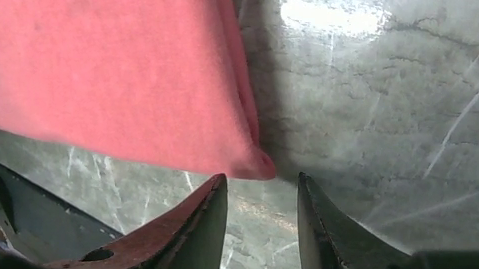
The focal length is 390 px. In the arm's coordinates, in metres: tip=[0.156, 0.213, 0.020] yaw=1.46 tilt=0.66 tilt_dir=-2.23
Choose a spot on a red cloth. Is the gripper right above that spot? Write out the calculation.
Red cloth: pixel (94, 37)
Going straight down, the gripper lands at: (265, 180)
Error right in the picture ≈ -0.079 m
Error up in the picture ≈ 0.044 m
Picture right, in the arm's axes = (cos(yaw), sin(yaw)) = (cos(1.46), sin(1.46)) = (0.111, 0.994)
Picture up, in the arm's axes = (-sin(yaw), cos(yaw)) = (-0.994, 0.111)
Move = error right * picture right + error up * picture up = -0.079 * (0.111, 0.994) + 0.044 * (-0.994, 0.111) = (-0.053, -0.074) m
Goal = tip + move = (0.156, 0.213) + (-0.053, -0.074) = (0.103, 0.139) m
Length of the move = sqrt((-0.053)^2 + (-0.074)^2) = 0.091 m
Lined up (within 0.02 m)? 0.091 >= 0.02, so no
